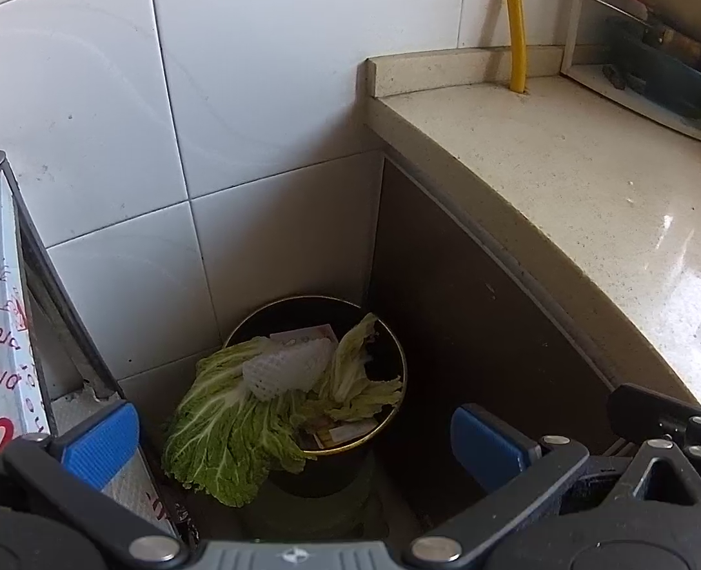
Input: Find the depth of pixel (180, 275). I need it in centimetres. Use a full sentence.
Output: Pixel (180, 275) is at a depth of 51.2 cm.
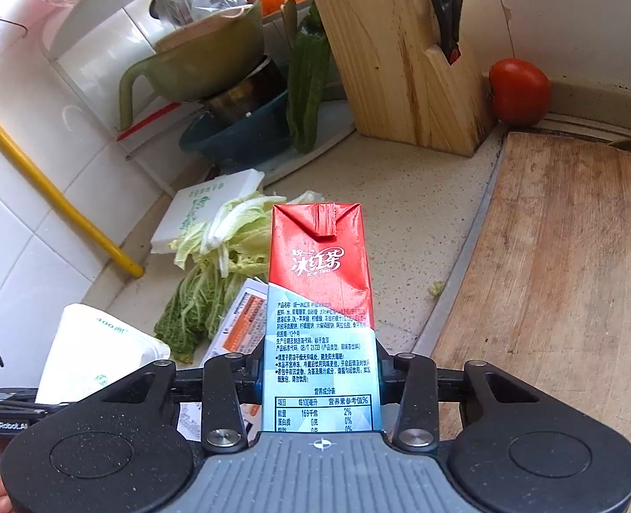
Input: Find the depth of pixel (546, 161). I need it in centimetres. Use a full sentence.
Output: Pixel (546, 161) is at a depth of 20.2 cm.
